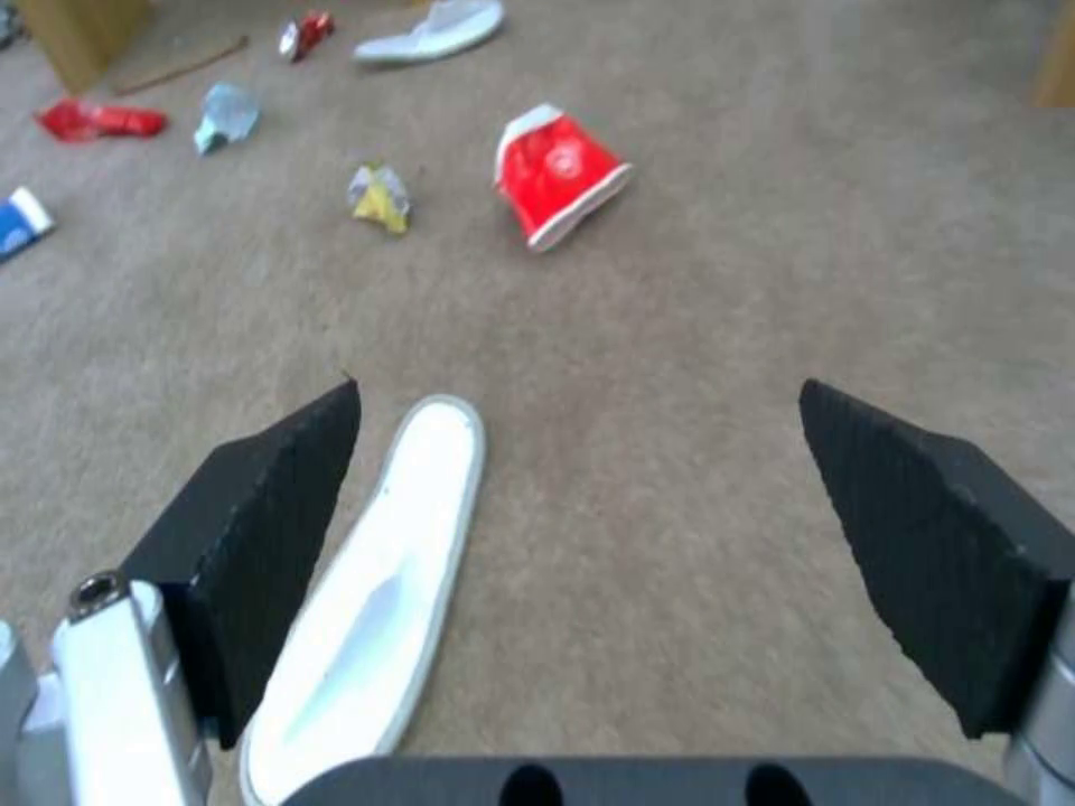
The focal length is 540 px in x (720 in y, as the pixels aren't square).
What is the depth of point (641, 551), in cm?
40.6
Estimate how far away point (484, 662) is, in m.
0.38
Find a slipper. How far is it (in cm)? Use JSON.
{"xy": [353, 667], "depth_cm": 36.0}
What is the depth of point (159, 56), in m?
1.11
